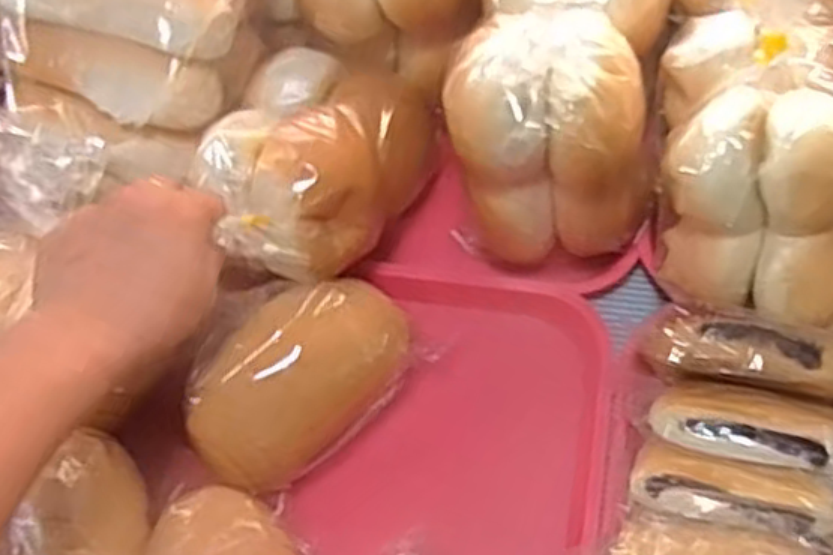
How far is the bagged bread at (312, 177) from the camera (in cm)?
57.1
